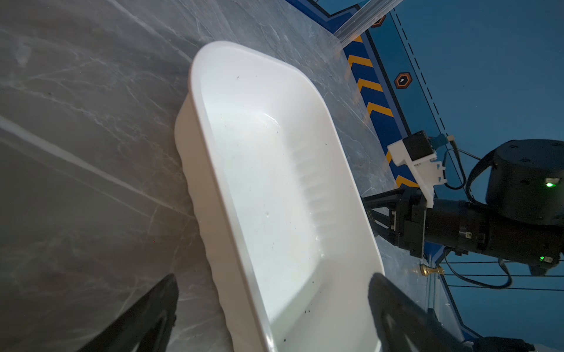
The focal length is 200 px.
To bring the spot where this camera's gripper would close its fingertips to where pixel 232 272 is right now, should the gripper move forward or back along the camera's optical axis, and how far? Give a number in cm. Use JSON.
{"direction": "forward", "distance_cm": 2.4}

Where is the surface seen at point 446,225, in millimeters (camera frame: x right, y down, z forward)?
(214, 62, 248)

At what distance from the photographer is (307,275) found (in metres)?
0.222

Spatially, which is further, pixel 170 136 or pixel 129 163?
pixel 170 136

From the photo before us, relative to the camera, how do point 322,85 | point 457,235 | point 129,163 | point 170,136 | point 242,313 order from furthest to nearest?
1. point 322,85
2. point 457,235
3. point 170,136
4. point 129,163
5. point 242,313

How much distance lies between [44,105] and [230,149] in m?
0.122

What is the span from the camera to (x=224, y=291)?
0.441 ft

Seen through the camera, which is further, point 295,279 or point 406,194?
point 406,194

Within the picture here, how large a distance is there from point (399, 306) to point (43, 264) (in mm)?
165

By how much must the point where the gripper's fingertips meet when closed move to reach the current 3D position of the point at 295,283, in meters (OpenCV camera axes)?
(0.020, 0.057, 0.112)

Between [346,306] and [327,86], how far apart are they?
38.7 centimetres

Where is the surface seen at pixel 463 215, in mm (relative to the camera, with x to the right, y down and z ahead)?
(230, 49, 243)

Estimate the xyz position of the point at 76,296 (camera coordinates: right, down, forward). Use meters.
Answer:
(-0.105, 0.060, 0.103)

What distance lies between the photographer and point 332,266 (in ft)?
0.794

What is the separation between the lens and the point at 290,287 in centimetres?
20.1

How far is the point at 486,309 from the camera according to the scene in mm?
602

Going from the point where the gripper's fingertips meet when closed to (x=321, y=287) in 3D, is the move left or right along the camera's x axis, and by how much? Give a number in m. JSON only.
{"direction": "right", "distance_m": 0.051}

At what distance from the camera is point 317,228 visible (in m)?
0.253

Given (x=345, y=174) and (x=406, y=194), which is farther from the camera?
(x=406, y=194)

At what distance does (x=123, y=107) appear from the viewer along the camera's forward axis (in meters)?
0.143

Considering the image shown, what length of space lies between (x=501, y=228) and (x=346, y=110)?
33.1 centimetres

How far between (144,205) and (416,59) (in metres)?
0.760

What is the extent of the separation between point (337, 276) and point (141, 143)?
235 millimetres

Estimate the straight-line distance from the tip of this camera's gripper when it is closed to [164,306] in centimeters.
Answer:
4.7

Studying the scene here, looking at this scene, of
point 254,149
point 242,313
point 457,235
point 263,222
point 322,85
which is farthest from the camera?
point 322,85

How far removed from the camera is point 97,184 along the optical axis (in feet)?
0.398

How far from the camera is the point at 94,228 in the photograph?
0.377 ft
